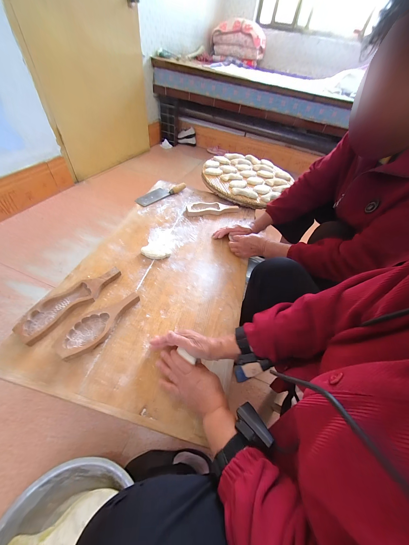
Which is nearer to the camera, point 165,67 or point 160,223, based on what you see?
point 160,223

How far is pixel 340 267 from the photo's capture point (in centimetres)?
49.0

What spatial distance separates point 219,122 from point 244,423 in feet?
8.372

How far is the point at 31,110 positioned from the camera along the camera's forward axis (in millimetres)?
1088

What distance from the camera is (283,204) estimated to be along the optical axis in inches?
28.98

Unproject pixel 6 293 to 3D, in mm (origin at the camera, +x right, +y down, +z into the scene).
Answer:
(-841, 90, 820)

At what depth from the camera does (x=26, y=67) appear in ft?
3.284

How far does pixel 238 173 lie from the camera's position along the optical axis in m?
1.081

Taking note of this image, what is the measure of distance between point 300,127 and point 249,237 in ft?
6.200

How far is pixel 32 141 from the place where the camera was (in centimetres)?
114.8

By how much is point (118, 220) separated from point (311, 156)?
2139mm

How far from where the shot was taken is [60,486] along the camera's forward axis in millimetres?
469

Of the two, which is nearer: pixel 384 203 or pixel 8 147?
pixel 384 203

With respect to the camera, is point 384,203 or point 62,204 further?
point 62,204

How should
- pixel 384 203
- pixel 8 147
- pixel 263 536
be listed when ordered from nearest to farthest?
pixel 263 536
pixel 384 203
pixel 8 147

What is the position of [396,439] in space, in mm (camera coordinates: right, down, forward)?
(134, 117, 135)

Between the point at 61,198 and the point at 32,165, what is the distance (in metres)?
0.219

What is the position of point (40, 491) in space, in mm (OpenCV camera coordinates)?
(-380, 506, 445)

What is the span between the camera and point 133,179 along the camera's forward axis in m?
1.684

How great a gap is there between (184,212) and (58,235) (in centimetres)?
78.1

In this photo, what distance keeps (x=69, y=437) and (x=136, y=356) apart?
38.5cm

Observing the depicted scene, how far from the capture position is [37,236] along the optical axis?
1.087 m

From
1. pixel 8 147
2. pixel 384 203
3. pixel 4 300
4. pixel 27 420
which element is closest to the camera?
pixel 384 203
